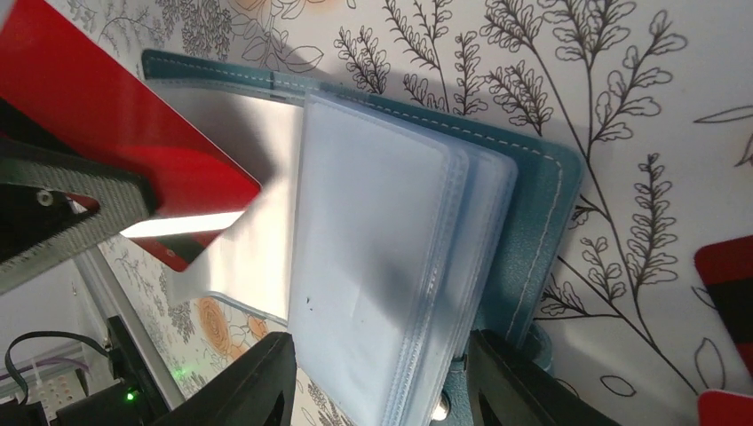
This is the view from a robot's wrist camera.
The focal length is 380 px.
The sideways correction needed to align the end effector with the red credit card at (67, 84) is 100 mm left.
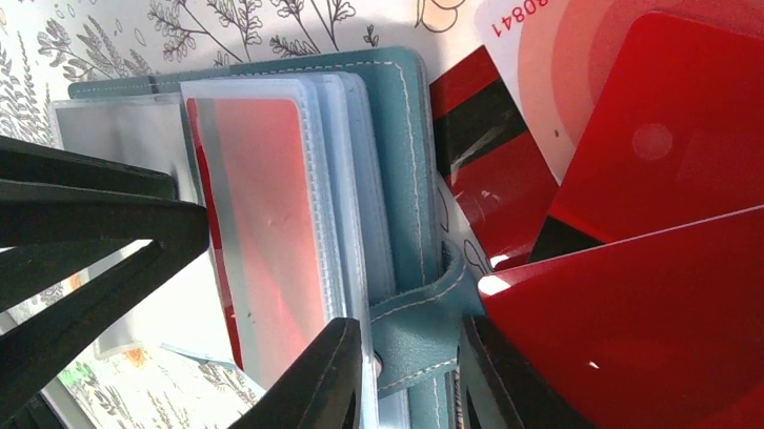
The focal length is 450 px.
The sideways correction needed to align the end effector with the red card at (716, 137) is 43 mm right.
